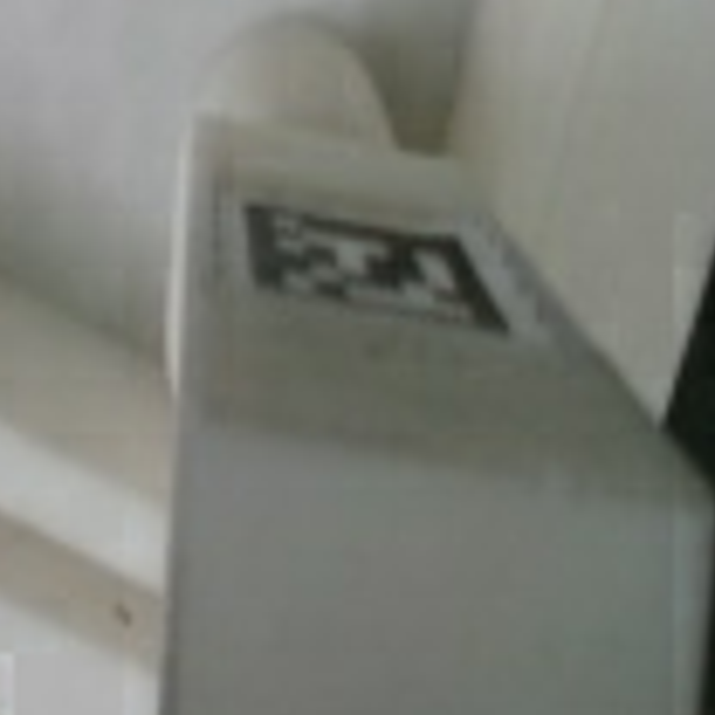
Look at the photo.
Given the point at <216, 223> and the point at <10, 711>, return the one closer to the camera. the point at <216, 223>
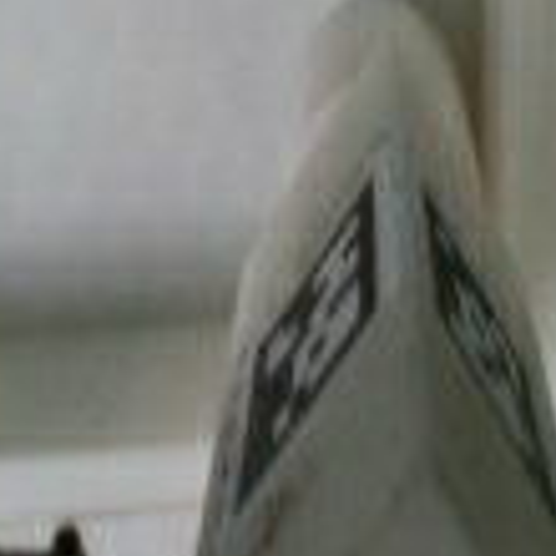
Given the point at <341, 391> and the point at <103, 411>, return the one closer to the camera. the point at <341, 391>
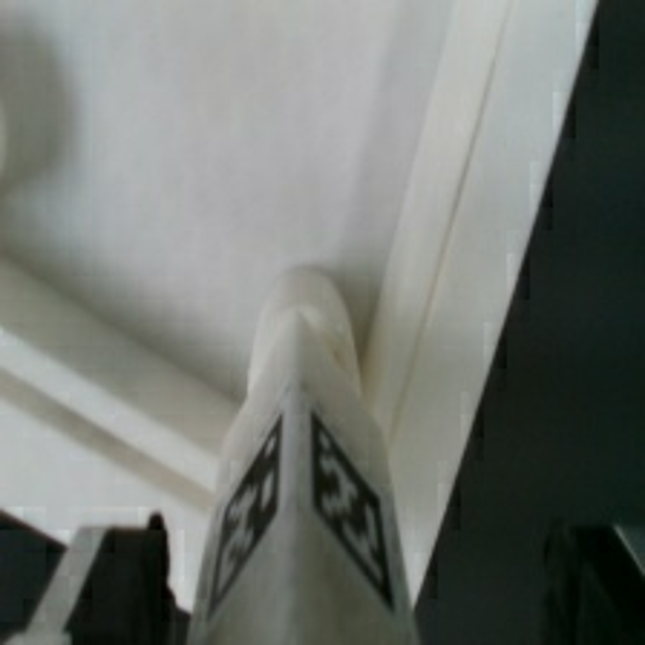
Given the point at <539, 453> and the point at <260, 185>, return the one closer to the camera. the point at <260, 185>
